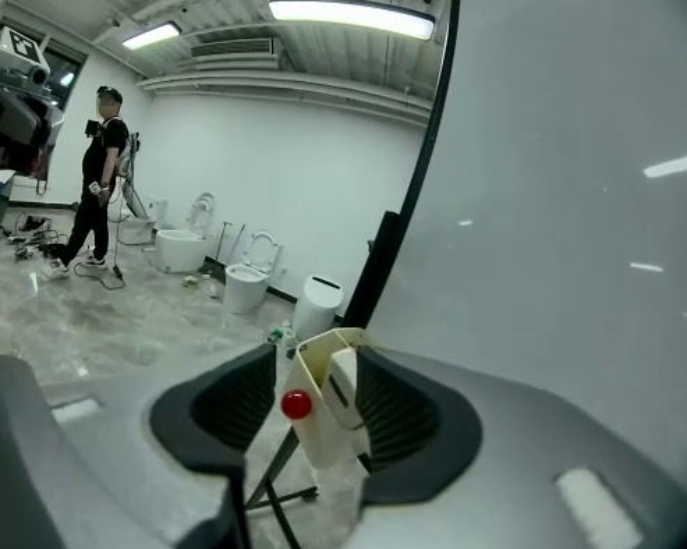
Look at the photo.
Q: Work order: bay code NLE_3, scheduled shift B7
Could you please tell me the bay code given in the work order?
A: The bay code is NLE_3.
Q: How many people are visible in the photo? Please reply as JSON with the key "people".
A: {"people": 1}
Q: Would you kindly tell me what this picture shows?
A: A gripper with black fingers is seen in front of a cream-coloured container with a red ball on it, in a white-walled room where toilets line the wall and a person in dark clothes stands to the left.
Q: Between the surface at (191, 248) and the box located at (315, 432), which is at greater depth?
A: the surface at (191, 248)
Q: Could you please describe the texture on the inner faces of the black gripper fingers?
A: The inner faces of the black fingers are covered in ridges.
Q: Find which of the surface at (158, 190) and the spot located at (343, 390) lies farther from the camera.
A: the surface at (158, 190)
